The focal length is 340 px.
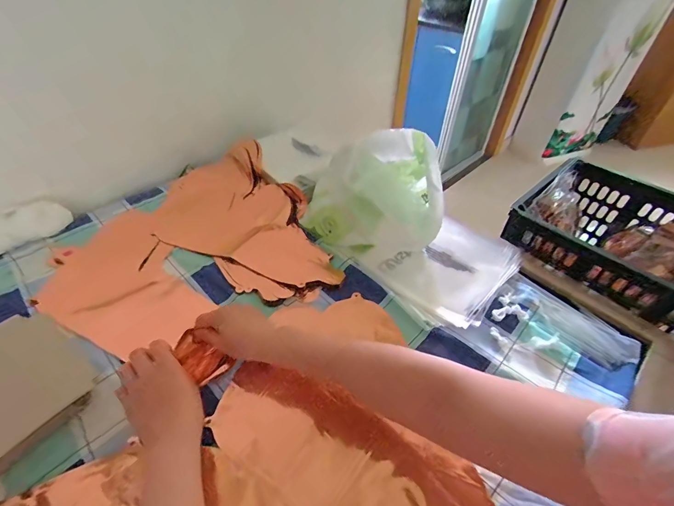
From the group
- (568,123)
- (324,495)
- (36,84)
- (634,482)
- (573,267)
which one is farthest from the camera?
(568,123)

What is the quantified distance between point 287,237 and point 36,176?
0.584 meters

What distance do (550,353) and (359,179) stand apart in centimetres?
40.3

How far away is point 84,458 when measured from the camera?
0.384 meters

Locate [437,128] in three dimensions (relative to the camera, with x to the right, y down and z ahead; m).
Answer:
(0.722, -0.893, 2.411)

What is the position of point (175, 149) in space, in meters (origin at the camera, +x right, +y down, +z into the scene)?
(-0.530, -0.340, 1.105)

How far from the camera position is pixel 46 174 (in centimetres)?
74.7

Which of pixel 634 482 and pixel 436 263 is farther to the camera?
pixel 436 263

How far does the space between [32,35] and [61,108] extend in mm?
145

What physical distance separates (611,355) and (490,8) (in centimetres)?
177.0

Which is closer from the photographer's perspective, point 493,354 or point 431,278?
point 493,354

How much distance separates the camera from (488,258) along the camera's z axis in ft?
1.999

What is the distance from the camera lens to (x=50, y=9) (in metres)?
0.748

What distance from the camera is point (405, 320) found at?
0.515 meters

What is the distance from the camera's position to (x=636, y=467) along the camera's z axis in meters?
0.221

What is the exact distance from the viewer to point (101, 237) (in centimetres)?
64.6

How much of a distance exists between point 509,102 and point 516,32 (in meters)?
0.409

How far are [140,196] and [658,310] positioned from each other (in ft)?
3.273

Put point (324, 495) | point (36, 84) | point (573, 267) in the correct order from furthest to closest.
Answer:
point (36, 84), point (573, 267), point (324, 495)

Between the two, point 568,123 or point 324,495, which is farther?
point 568,123

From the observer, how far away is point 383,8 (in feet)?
3.825

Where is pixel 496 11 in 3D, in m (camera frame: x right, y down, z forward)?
(0.787, -1.190, 1.658)

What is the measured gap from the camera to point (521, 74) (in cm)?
203.6
